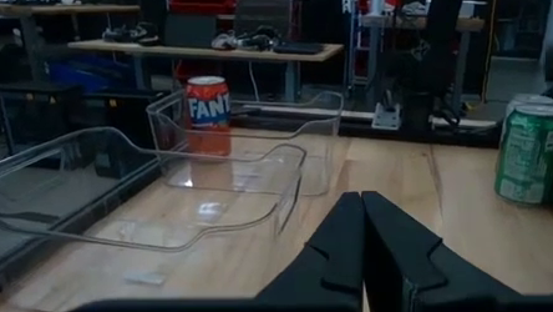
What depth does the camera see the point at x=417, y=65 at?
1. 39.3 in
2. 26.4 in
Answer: 2. 26.4 in
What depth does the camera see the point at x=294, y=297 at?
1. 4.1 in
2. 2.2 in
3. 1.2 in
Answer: 2. 2.2 in
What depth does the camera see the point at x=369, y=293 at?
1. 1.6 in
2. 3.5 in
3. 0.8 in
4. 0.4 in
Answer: 2. 3.5 in
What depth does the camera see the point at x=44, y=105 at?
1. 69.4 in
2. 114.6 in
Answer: 2. 114.6 in
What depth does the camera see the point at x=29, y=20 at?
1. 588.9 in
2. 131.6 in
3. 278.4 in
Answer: 2. 131.6 in
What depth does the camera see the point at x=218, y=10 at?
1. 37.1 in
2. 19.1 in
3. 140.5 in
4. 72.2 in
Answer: 3. 140.5 in
